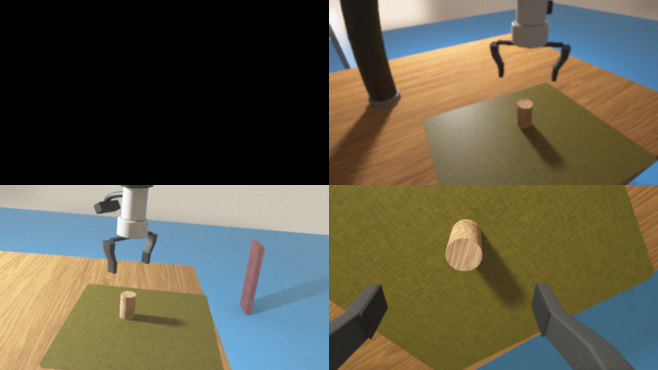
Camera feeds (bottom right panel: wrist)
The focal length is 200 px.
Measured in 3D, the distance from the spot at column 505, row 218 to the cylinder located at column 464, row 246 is 8 cm.
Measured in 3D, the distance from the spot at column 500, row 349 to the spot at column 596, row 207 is 28 cm.
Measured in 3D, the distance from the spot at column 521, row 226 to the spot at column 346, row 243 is 23 cm.
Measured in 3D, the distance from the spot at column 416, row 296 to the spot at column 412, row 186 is 16 cm.
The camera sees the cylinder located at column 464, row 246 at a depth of 20 cm.
